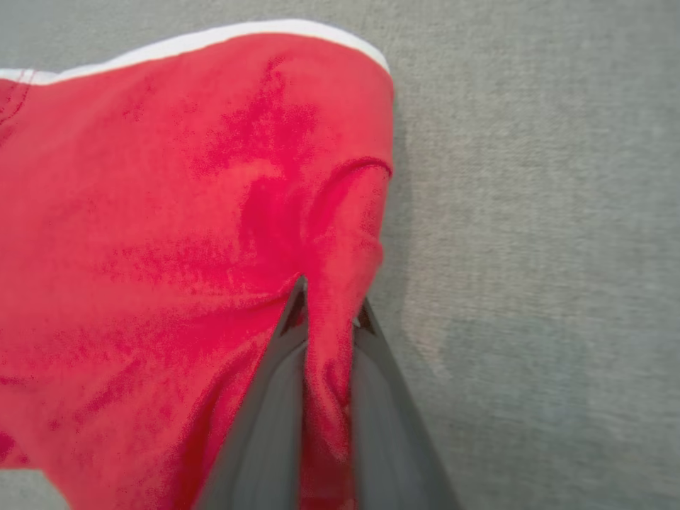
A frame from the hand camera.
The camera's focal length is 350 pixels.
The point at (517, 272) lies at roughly 0.106 meters from the camera.
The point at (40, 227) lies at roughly 0.127 meters from the camera.
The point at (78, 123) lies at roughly 0.136 meters from the camera.
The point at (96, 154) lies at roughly 0.128 meters from the camera.
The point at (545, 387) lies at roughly 0.099 meters from the camera.
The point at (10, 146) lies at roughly 0.144 meters from the camera.
